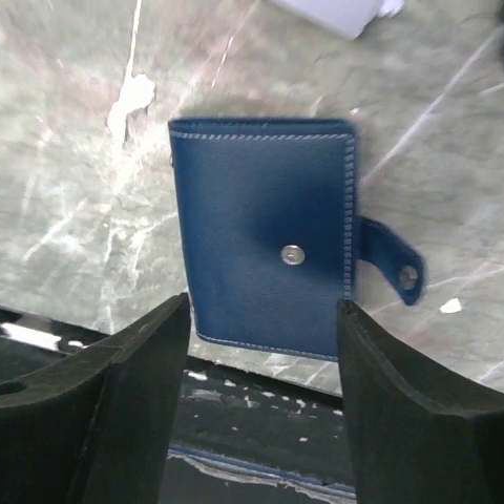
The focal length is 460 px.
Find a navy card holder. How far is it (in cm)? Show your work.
Pixel: (277, 235)
Endpoints: (182, 248), (381, 224)
Size in pixels = √((381 - 182)² + (248 - 224)²) = 200 px
True size ≈ 9.0 cm
Distance from the camera = focal length × true size / size in pixels = 460 × 9.0 / 200 = 20.7 cm
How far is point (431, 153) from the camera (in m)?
0.193
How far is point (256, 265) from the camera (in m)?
0.197
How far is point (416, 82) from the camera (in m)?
0.180
